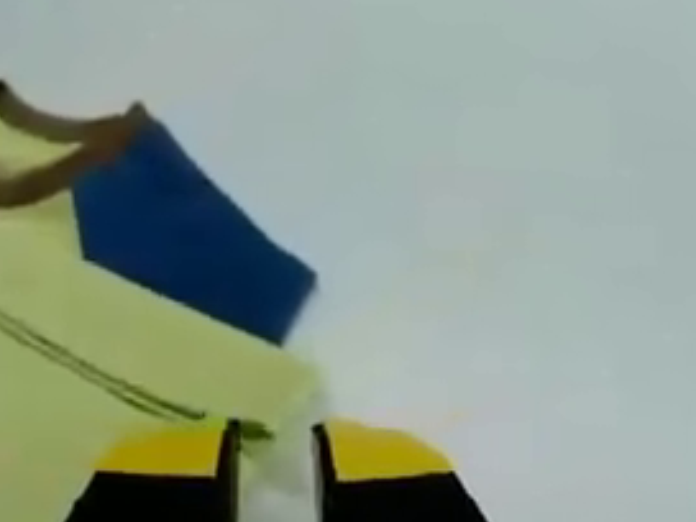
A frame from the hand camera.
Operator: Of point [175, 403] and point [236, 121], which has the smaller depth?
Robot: Point [175, 403].
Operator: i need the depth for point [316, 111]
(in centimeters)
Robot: Around 22.6 cm.
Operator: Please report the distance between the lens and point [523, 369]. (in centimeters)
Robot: Around 15.0 cm.
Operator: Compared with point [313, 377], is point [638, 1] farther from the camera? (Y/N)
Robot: Y.
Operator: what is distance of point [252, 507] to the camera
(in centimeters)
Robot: Around 13.3 cm.
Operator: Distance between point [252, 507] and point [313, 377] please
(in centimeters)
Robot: Around 4.0 cm.
